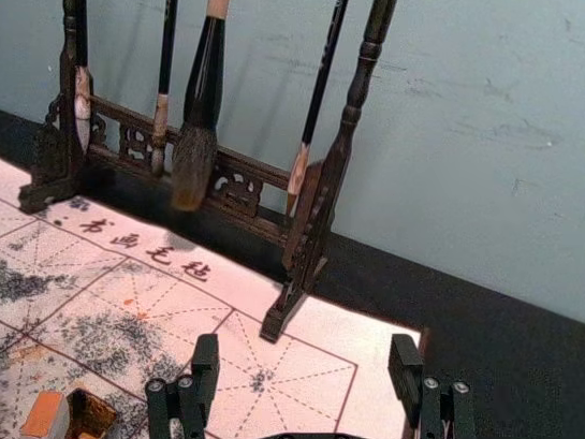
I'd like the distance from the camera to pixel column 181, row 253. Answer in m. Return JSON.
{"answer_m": 0.37}

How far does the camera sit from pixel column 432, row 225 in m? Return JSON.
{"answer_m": 0.43}

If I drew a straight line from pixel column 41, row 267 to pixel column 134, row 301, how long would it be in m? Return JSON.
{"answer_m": 0.08}

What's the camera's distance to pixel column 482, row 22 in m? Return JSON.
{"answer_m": 0.35}

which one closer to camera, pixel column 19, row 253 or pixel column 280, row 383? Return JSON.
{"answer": "pixel column 280, row 383"}

